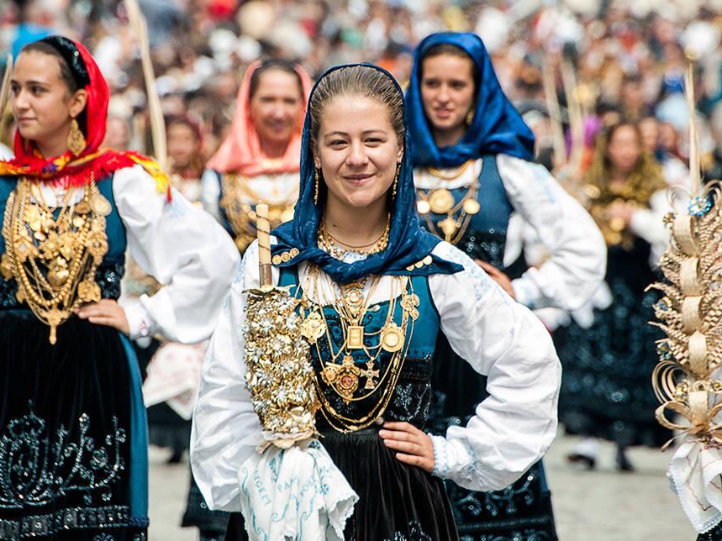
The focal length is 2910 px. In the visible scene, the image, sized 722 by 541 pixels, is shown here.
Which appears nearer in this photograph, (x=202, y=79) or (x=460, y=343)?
(x=460, y=343)

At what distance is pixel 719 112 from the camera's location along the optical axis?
105ft

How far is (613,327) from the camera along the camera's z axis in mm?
18069

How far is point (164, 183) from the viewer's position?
950 centimetres

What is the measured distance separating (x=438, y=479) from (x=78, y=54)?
2.96 m

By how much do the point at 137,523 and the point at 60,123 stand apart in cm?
134

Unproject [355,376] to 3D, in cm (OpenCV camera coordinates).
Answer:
(-1, 25, 693)

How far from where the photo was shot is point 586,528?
13471 millimetres

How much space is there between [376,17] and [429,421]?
26625 mm

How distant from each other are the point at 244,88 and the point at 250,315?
21.7ft

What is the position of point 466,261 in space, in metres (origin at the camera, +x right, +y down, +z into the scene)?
(0.26, -0.02, 7.10)

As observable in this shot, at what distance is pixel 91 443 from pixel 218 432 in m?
2.50

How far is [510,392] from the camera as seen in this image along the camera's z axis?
689 cm

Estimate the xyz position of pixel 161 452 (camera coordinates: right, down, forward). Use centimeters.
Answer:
(-122, 112, 1788)

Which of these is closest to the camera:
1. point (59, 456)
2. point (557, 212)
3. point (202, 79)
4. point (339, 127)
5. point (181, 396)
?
point (339, 127)

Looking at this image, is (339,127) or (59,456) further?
(59,456)

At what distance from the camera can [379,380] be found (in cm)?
696

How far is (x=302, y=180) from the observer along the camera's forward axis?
712 centimetres

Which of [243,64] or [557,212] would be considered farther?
[243,64]

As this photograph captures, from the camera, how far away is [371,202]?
696cm

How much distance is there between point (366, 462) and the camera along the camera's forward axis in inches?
270

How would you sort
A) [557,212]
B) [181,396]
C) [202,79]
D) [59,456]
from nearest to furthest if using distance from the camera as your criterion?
[59,456] < [557,212] < [181,396] < [202,79]

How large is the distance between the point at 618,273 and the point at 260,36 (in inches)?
603
